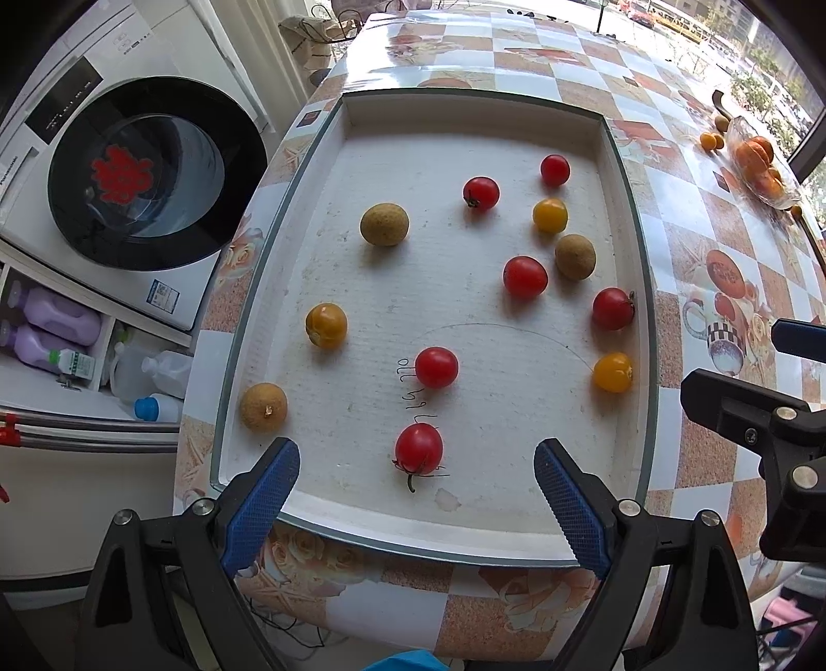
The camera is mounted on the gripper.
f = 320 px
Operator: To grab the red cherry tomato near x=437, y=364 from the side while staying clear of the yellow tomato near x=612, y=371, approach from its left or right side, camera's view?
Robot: left
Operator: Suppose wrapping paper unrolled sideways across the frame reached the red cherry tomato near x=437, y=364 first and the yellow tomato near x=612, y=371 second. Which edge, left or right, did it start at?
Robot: left
